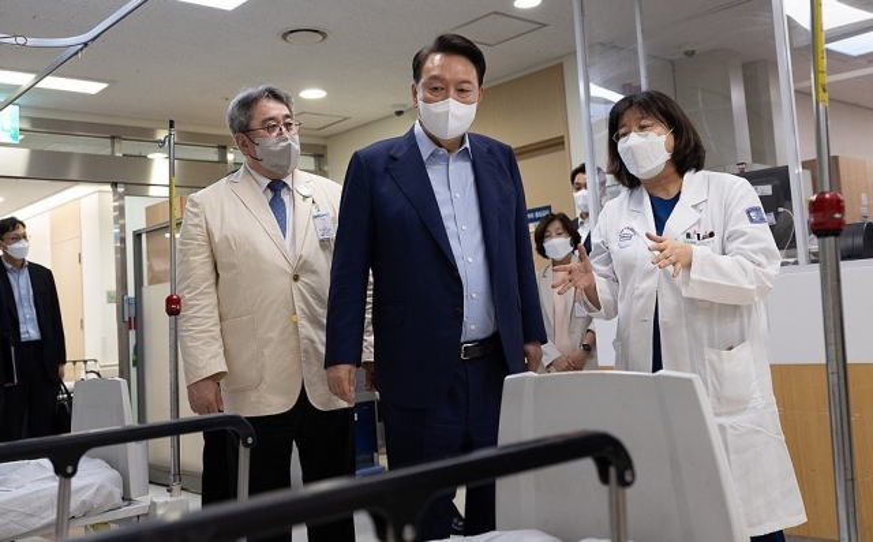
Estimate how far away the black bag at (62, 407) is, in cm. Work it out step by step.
Opposite edges: (63, 381), (59, 434)
True span ≈ 34.3 cm
Apparent span = sqrt((63 - 59)^2 + (434 - 381)^2) = 53 px
Focal length ≈ 860 px
Distance from the camera = focal length * true span / apparent span = 860 * 34.3 / 53 = 556.6 cm
